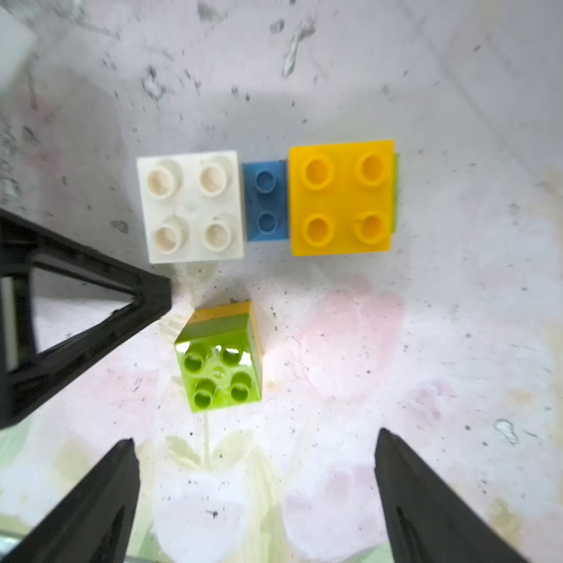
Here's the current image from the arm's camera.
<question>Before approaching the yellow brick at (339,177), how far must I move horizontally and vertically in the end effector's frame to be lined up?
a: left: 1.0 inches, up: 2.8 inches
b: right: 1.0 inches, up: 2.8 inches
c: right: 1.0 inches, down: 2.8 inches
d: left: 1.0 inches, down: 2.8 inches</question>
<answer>b: right: 1.0 inches, up: 2.8 inches</answer>
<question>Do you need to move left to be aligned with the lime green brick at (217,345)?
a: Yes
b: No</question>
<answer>a: Yes</answer>
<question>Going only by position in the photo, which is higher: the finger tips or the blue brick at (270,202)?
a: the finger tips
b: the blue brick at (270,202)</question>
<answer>b: the blue brick at (270,202)</answer>
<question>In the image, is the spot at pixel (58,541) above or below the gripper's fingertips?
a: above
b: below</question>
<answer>b: below</answer>
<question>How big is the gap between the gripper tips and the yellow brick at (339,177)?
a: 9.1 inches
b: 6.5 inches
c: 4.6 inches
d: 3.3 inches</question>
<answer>d: 3.3 inches</answer>
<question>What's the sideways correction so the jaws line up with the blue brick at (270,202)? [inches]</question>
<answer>right: 0.2 inches</answer>
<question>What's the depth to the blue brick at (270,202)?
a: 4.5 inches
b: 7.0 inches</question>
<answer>a: 4.5 inches</answer>
